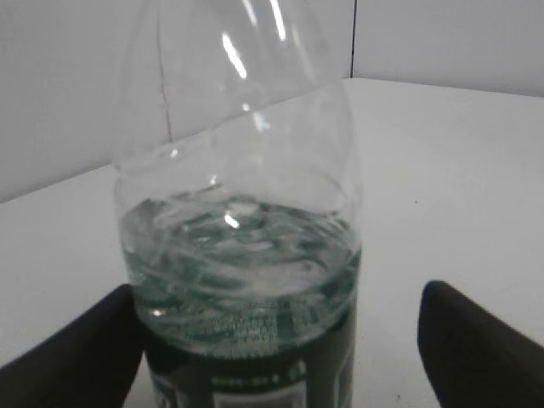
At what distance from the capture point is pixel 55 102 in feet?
1.114

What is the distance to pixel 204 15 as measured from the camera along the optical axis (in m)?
0.431

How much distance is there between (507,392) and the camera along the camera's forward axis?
3.09 inches

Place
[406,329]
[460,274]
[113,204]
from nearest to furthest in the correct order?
[406,329], [460,274], [113,204]

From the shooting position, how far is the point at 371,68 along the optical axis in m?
0.659

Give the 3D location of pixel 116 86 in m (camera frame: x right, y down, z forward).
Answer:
(-0.139, -0.093, 0.377)

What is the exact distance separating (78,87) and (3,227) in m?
0.131

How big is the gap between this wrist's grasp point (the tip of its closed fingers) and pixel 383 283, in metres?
0.118

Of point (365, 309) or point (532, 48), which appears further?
point (532, 48)

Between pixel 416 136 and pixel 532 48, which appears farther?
pixel 532 48

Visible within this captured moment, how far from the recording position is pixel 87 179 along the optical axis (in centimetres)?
35.3

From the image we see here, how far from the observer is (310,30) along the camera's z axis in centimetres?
57.0

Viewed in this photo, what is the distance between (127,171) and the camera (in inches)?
14.14

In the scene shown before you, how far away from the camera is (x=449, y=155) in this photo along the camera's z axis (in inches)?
14.89

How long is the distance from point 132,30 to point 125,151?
108mm

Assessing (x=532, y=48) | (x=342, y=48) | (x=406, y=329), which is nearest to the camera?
(x=406, y=329)

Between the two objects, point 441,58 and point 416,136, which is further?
point 441,58

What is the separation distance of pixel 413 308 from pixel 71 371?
16.4 centimetres

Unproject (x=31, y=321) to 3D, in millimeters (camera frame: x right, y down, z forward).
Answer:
(-116, 63, 203)

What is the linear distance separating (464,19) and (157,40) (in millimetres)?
408

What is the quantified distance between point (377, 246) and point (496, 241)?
7.1 centimetres

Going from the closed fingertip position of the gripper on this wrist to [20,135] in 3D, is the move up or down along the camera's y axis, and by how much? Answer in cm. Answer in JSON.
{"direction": "up", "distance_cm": 7.8}

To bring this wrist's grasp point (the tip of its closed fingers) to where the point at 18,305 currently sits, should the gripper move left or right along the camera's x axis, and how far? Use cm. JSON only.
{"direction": "left", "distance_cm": 13.1}

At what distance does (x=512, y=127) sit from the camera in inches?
17.29

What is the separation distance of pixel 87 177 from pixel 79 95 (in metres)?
0.069

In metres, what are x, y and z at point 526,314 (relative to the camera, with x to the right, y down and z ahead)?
(0.120, 0.058, 0.198)

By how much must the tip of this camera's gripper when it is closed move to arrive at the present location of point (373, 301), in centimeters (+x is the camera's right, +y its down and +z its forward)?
(4.8, 2.0, 9.0)
